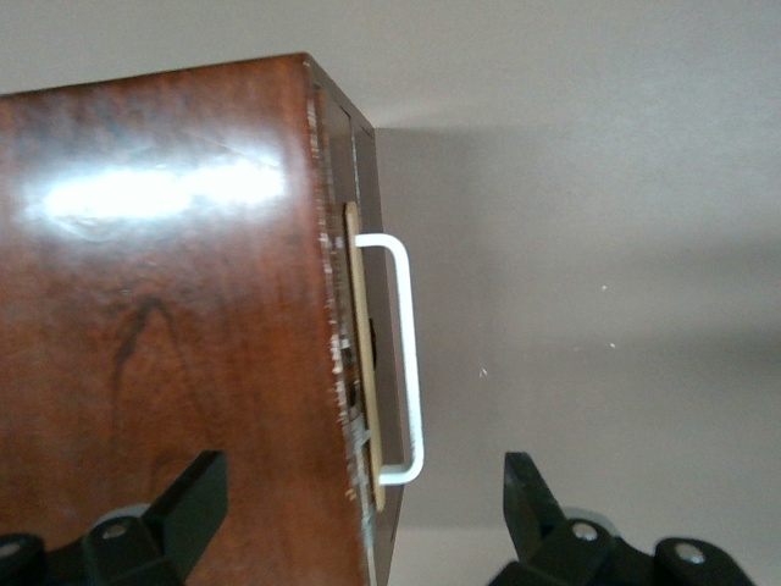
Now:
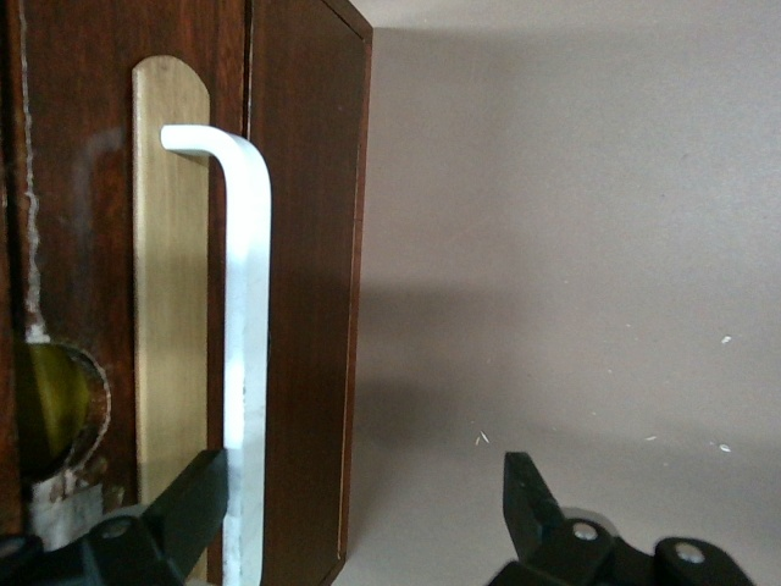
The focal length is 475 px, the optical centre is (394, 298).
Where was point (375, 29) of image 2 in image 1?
[376, 129]
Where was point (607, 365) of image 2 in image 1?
[546, 313]
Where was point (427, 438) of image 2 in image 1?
[448, 381]
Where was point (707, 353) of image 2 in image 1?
[595, 296]
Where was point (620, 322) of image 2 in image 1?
[549, 288]
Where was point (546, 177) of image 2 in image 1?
[496, 212]
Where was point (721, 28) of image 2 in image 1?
[575, 126]
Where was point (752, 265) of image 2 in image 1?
[609, 247]
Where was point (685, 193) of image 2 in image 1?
[571, 213]
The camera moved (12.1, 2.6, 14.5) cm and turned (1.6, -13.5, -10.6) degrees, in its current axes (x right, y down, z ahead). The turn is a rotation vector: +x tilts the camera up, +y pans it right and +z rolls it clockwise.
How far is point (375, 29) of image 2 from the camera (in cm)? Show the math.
Same point in image 1: (376, 129)
Lens distortion: small
With the camera's turn undone = (376, 129) rotated by (-1.6, 13.5, 10.6) degrees = (519, 150)
Parallax in x = 519 − 375 = 144 px
Pixels from centre = 519 − 394 = 125 px
Depth = (focal length × move right − pixels from centre × move ahead) / parallax = (475 × 12.1 − 125 × 14.5) / 144 = (5747.5 − 1812.5) / 144 = 3935 / 144 = 27.3 cm
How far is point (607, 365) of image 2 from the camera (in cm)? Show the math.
Same point in image 1: (546, 313)
Lens distortion: small
With the camera's turn undone = (546, 313) rotated by (-1.6, 13.5, 10.6) degrees = (674, 371)
Parallax in x = 674 − 607 = 67 px
Pixels from centre = 674 − 394 = 280 px
Depth = (focal length × move right − pixels from centre × move ahead) / parallax = (475 × 12.1 − 280 × 14.5) / 67 = (5747.5 − 4060) / 67 = 1687.5 / 67 = 25.2 cm
